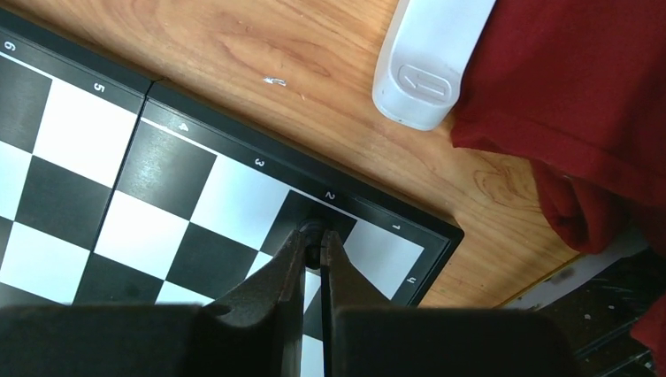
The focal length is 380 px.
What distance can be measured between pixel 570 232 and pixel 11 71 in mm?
234

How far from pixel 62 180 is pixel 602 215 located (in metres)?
0.21

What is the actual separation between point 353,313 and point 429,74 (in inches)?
4.75

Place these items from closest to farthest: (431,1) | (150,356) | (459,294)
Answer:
(150,356) → (431,1) → (459,294)

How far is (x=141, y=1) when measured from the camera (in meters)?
0.14

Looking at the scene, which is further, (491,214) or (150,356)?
(491,214)

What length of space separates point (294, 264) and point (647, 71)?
116 millimetres

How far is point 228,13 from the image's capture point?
0.15 meters

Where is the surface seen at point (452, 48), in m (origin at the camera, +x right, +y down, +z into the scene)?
(0.043, -0.050, 0.136)

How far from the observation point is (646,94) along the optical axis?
112 millimetres

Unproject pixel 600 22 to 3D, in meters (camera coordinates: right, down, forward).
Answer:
(0.081, -0.050, 0.114)

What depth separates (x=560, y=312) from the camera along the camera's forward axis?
0.575 feet

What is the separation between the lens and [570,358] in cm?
3.2

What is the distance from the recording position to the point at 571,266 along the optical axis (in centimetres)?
18.9

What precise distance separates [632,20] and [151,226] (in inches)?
7.17

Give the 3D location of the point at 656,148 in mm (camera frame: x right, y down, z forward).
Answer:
(98, -12, 115)

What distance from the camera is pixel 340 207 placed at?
159 millimetres

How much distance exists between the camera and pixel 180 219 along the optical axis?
15.8 centimetres

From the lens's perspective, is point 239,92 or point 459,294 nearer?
point 239,92

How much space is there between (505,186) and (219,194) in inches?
5.07

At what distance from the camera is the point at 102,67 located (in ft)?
0.45

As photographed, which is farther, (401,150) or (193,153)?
(401,150)

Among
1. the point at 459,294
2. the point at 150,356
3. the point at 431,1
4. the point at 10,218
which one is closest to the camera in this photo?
the point at 150,356
